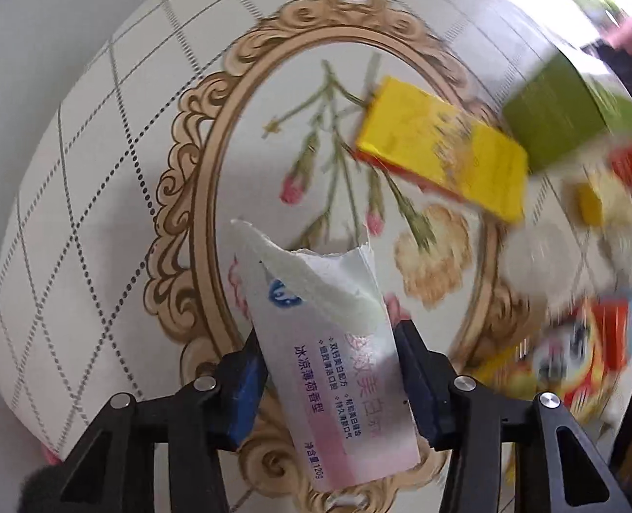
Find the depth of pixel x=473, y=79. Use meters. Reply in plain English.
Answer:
It's about 0.162 meters away.
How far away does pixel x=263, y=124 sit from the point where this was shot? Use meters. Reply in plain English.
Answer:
That's 0.146 meters.
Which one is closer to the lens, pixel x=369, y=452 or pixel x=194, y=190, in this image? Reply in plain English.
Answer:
Pixel x=369, y=452 is the nearer one.
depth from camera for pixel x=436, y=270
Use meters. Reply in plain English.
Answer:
0.144 meters.
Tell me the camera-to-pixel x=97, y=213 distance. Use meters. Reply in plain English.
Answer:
It's 0.136 meters away.
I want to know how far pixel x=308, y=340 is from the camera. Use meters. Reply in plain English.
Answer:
Somewhere near 0.096 meters.
